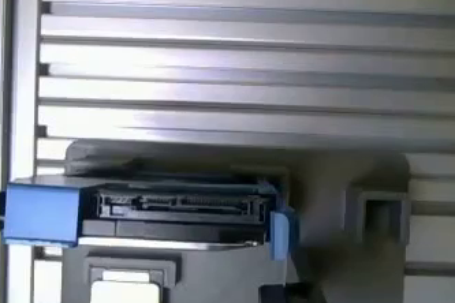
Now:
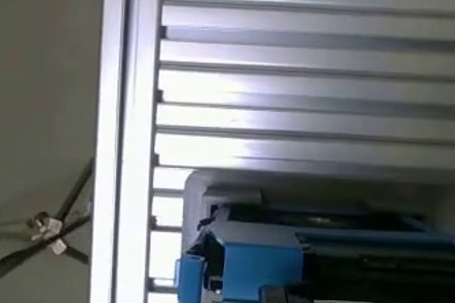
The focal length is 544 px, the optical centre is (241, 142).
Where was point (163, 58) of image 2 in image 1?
[44, 32]
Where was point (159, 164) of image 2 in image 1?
[45, 135]
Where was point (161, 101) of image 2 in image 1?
[44, 74]
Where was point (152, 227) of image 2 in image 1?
hidden
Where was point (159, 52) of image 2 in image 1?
[40, 27]
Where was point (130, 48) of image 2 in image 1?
[15, 22]
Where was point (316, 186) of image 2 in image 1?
[196, 154]
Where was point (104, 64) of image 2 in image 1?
out of view
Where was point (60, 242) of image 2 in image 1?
hidden
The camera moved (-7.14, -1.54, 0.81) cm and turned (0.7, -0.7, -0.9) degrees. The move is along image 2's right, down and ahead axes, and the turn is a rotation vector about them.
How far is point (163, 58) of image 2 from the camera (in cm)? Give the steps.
Same point in image 1: (44, 32)
Lens distortion: small
With the camera's turn undone = (44, 32) rotated by (-0.7, 0.7, 0.9) degrees = (54, 36)
Shift in x = 54 − 163 = -109 px
Pixels from centre = 54 − 241 = -187 px
Depth = (focal length × move right − pixels from centre × move ahead) ÷ shift = (544 × (-7.14) − (-187) × 0.81) ÷ (-109) = (-3884.16 − (-151.47)) ÷ (-109) = -3732.69 ÷ (-109) = 34.2 cm
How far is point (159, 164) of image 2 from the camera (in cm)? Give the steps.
Same point in image 1: (45, 135)
Lens distortion: small
With the camera's turn undone = (45, 135) rotated by (-0.7, 0.7, 0.9) degrees = (53, 139)
Shift in x = 53 − 159 = -106 px
Pixels from centre = 53 − 241 = -188 px
Depth = (focal length × move right − pixels from centre × move ahead) ÷ shift = (544 × (-7.14) − (-188) × 0.81) ÷ (-106) = (-3884.16 − (-152.28)) ÷ (-106) = -3731.88 ÷ (-106) = 35.2 cm
